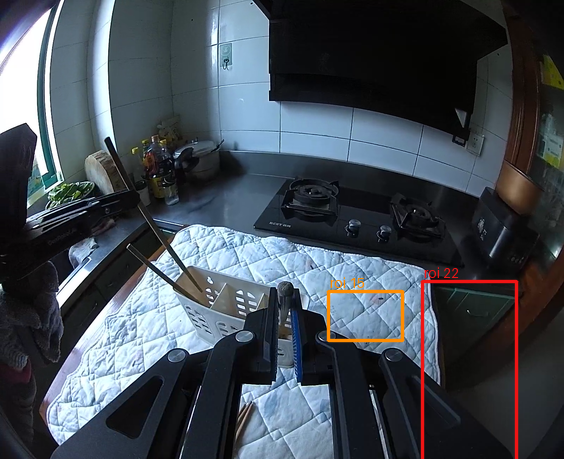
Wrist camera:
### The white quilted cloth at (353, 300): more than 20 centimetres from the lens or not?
yes

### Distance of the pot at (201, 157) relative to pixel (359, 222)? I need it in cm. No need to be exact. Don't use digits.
seventy-three centimetres

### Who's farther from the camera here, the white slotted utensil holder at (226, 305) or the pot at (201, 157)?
the pot

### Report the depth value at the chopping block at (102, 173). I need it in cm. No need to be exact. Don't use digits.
sixty-one centimetres

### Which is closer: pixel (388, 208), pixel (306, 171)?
pixel (388, 208)

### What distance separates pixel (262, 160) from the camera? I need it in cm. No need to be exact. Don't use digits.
one hundred two centimetres

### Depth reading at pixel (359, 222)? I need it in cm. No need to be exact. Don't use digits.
sixty-seven centimetres

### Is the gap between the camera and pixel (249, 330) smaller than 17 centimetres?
yes

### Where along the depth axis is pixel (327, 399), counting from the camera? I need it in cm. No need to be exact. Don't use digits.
twenty-eight centimetres

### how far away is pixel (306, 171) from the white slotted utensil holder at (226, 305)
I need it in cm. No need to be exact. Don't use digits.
eighty-two centimetres

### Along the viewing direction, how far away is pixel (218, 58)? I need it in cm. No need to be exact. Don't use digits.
seventy-five centimetres

